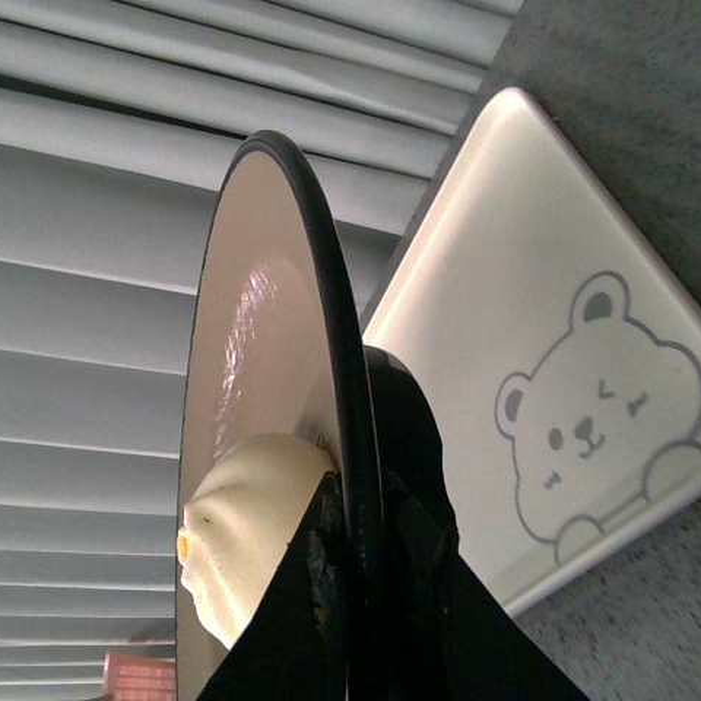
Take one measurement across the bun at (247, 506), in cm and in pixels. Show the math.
True size ≈ 4.9 cm
Edge pixels: (194, 606), (286, 435)
Size in pixels = sqrt((286 - 194)^2 + (606 - 435)^2) = 194 px
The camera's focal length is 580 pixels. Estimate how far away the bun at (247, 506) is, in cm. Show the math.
Depth = focal length * true size / size in pixels = 580 * 4.9 / 194 = 14.6 cm
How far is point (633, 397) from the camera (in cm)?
21.9
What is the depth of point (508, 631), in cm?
6.3
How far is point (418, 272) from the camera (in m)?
0.438
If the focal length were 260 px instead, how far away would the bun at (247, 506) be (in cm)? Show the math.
Depth = focal length * true size / size in pixels = 260 * 4.9 / 194 = 6.6 cm
